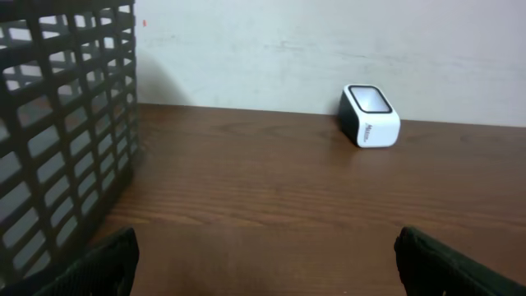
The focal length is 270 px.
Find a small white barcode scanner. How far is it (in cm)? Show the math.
Position in the image: (367, 115)
Edge pixels: (338, 116), (398, 116)
Apparent size = 398 - 338 = 60 px
Physical size: about 11.7 cm
Depth = focal length * physical size / apparent size = 270 * 11.7 / 60 = 52.6 cm
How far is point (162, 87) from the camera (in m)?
0.578
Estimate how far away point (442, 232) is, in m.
0.342
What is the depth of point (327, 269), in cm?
28.1
